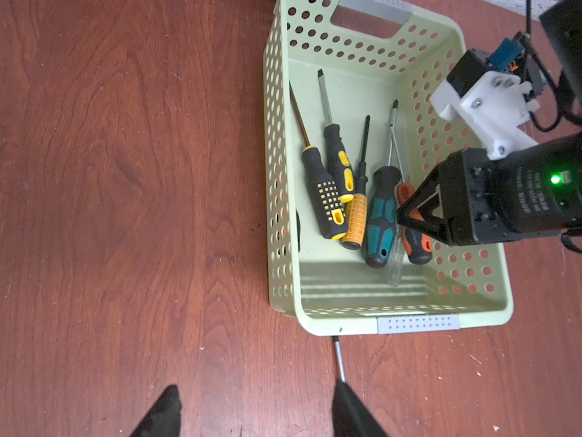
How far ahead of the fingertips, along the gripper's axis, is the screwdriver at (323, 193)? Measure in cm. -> 21.1
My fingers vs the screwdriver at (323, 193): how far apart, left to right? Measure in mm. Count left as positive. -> -68
